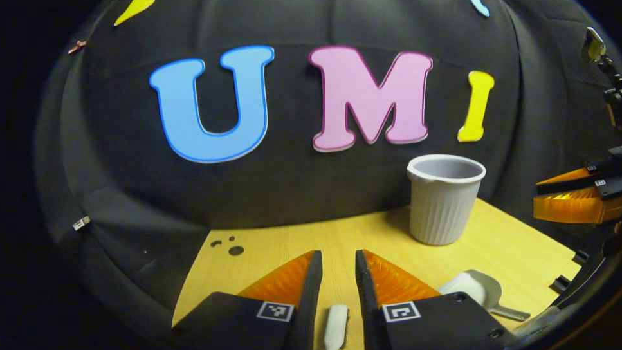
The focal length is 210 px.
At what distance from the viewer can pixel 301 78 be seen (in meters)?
0.39

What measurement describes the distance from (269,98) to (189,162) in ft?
0.89

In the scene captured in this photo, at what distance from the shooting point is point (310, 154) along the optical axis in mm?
478

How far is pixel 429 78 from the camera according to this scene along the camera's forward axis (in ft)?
1.31

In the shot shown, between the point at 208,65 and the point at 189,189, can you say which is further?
the point at 189,189

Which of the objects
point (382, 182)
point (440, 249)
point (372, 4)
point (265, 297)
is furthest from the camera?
point (382, 182)

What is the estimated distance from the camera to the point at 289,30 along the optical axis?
329mm

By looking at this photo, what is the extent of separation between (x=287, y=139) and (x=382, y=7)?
0.44 m

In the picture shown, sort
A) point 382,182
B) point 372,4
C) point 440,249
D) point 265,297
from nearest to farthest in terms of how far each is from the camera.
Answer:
point 265,297 → point 372,4 → point 440,249 → point 382,182

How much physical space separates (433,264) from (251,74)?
621 mm

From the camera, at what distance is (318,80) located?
0.39 meters

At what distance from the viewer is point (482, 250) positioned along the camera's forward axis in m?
0.35

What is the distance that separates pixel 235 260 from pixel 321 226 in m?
0.28

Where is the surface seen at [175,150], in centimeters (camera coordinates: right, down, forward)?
(-34.1, -6.1, 42.9)

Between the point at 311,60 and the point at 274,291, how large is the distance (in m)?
0.44

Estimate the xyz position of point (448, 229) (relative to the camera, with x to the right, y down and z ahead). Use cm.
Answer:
(32.3, 15.8, 39.8)

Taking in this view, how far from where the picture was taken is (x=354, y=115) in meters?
0.44

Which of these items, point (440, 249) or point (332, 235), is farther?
point (332, 235)

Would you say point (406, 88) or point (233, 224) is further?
point (233, 224)

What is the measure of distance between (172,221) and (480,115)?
3.481 feet

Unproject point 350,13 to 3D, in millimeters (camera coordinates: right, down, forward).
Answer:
(73, -401, 313)

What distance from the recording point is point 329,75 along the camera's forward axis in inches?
15.27

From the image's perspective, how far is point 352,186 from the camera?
1.762ft
